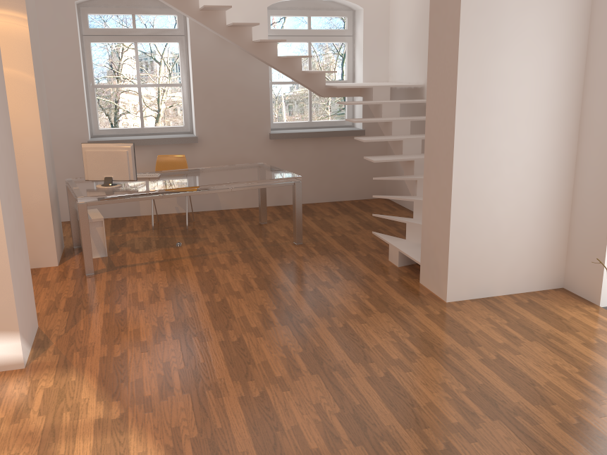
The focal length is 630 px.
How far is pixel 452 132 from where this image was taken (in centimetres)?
477

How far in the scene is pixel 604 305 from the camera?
4.96m

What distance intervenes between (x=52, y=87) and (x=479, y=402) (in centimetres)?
624

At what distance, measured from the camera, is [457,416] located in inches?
136

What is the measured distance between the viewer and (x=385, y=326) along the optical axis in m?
4.64

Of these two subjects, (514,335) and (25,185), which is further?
(25,185)

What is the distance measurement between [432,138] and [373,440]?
106 inches

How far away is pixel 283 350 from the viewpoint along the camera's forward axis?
4286 mm

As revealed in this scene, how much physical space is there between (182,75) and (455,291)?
4.90 m

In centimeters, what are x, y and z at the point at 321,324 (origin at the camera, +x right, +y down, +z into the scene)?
(13, 73, 470)

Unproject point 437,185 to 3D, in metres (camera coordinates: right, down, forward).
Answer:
(1.09, -0.34, 5.07)

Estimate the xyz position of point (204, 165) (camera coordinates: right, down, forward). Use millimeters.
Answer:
(-1294, -819, 8242)

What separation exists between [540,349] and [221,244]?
3.66 m

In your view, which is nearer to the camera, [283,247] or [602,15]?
[602,15]

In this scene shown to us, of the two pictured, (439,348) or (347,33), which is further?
(347,33)

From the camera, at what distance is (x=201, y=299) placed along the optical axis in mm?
5237

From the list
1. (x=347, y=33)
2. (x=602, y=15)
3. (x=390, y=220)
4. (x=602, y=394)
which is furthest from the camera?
(x=347, y=33)

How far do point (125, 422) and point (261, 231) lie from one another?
405 cm

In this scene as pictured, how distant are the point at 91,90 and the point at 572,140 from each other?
573 cm

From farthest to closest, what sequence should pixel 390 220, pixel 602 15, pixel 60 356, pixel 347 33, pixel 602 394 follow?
pixel 347 33, pixel 390 220, pixel 602 15, pixel 60 356, pixel 602 394

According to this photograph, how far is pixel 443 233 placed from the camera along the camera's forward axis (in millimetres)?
5046

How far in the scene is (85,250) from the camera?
5814 millimetres

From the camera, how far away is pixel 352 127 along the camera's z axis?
9.00 meters
